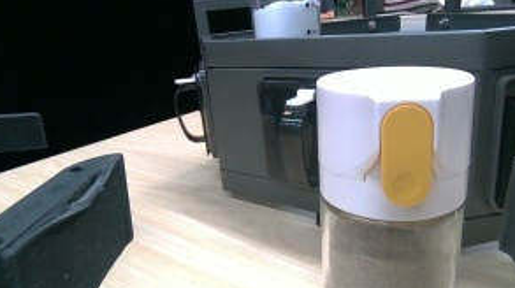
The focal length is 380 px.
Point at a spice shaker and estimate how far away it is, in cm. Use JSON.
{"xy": [392, 109], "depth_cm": 11.3}
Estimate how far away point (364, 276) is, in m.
0.148
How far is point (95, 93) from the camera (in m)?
1.353
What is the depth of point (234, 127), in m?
0.305
